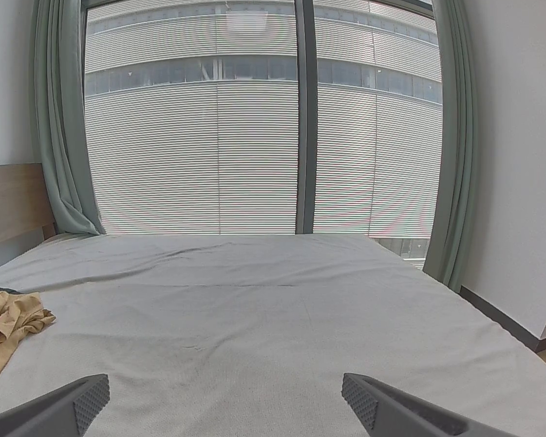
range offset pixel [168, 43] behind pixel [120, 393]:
100 cm
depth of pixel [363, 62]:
146 cm
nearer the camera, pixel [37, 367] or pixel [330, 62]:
pixel [37, 367]
